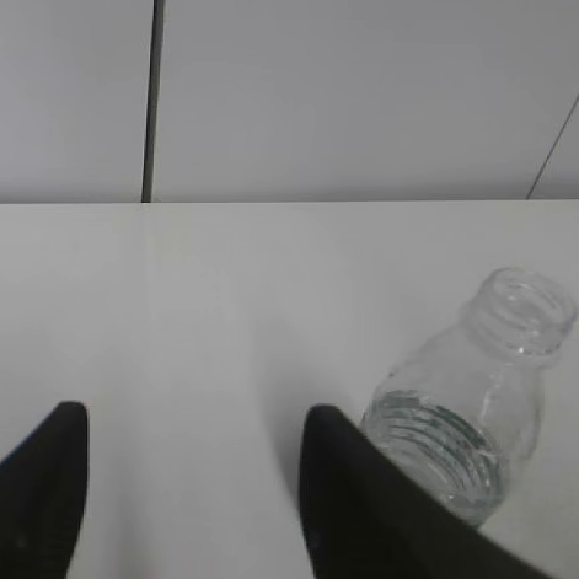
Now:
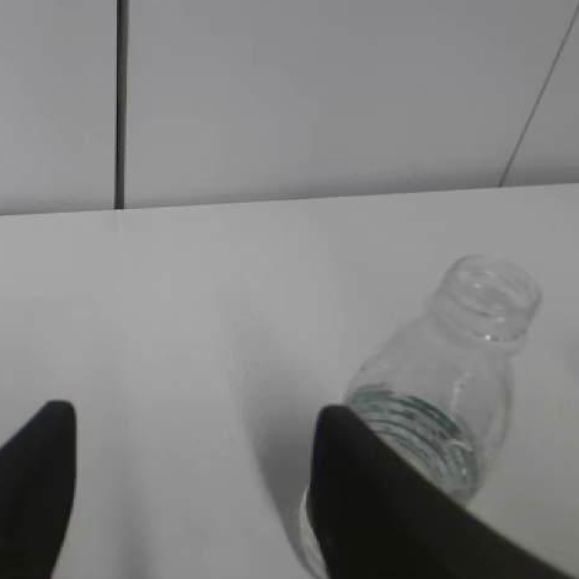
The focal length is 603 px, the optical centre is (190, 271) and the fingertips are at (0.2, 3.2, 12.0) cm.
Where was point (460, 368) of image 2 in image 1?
[491, 379]
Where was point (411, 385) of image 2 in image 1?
[439, 394]
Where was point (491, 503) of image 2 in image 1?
[515, 516]
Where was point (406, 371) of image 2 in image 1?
[435, 380]
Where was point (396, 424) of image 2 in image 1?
[420, 432]
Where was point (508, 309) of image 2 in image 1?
[543, 323]
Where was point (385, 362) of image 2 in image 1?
[415, 369]
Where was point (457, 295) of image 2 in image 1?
[492, 307]
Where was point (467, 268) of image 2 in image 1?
[504, 280]
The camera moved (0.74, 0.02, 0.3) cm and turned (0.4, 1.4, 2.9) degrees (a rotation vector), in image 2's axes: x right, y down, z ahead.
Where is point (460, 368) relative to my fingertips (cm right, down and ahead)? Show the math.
In image 1: (491, 379)
Lens distortion: small
Without the rotation = (491, 379) rotated by (-0.4, -1.4, -2.9) degrees = (478, 367)
Parallax in x = 478 - 460 = 18 px
Pixels from centre = 478 - 190 = 288 px
Depth = (focal length × move right - pixels from centre × move ahead) / parallax = (603 × 0.74 - 288 × 0.3) / 18 = (446.22 - 86.4) / 18 = 359.82 / 18 = 20.0 cm
Right of the camera = (x - centre x) × depth / focal length = (460 - 190) × 20.0 / 603 = 9.0 cm
Down from the camera = (y - centre y) × depth / focal length = (368 - 271) × 20.0 / 603 = 3.2 cm
Offset = (right, down, depth) - fingertips = (9.0, 3.2, 20.0) - (0.2, 3.2, 12.0) = (8.8, 0.0, 8.0) cm
Would the fingertips close on that exact spot? no
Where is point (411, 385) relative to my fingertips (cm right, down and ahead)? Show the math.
In image 1: (439, 394)
Lens distortion: small
Without the rotation = (439, 394) rotated by (-0.4, -1.4, -2.9) degrees = (428, 385)
Parallax in x = 428 - 411 = 17 px
Pixels from centre = 428 - 190 = 238 px
Depth = (focal length × move right - pixels from centre × move ahead) / parallax = (603 × 0.74 - 238 × 0.3) / 17 = (446.22 - 71.4) / 17 = 374.82 / 17 = 22.0 cm
Right of the camera = (x - centre x) × depth / focal length = (411 - 190) × 22.0 / 603 = 8.1 cm
Down from the camera = (y - centre y) × depth / focal length = (385 - 271) × 22.0 / 603 = 4.2 cm
Offset = (right, down, depth) - fingertips = (8.1, 4.2, 22.0) - (0.2, 3.2, 12.0) = (7.9, 1.0, 10.0) cm
Would the fingertips close on that exact spot? no
